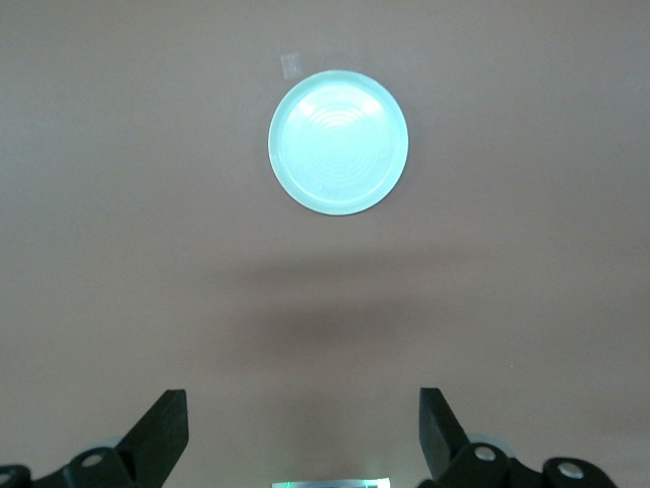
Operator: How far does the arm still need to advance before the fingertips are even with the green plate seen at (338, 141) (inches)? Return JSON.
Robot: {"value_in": 15.1}
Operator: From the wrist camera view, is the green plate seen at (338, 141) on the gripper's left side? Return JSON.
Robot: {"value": false}
